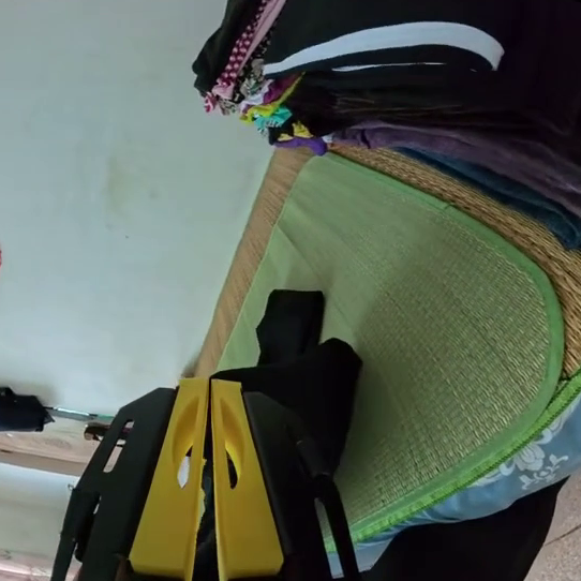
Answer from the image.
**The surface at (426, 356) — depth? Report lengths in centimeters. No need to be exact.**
40 cm

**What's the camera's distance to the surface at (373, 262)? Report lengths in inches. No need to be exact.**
22 in

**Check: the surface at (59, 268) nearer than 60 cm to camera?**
No

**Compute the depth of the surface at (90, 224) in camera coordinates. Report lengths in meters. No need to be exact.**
1.16 m

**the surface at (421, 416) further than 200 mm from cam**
Yes

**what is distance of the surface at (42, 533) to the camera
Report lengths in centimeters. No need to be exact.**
224 cm

